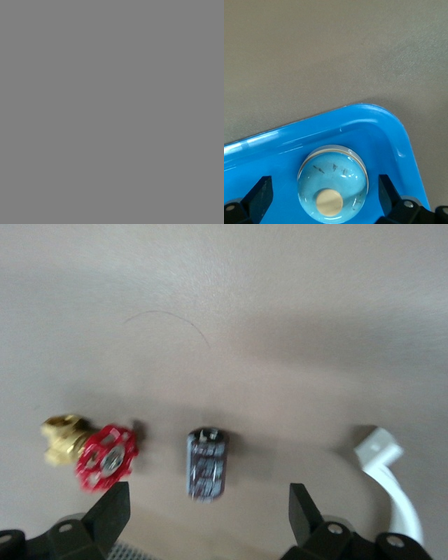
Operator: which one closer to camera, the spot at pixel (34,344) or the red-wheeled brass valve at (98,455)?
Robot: red-wheeled brass valve at (98,455)
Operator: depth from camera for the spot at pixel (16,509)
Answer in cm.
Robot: 27.3
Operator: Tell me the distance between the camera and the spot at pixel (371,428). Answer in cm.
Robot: 18.7
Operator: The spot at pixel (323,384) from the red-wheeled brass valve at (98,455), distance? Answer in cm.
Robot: 15.9
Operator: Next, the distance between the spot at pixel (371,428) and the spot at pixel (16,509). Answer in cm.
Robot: 33.8
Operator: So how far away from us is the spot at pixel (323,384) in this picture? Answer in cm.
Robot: 18.4
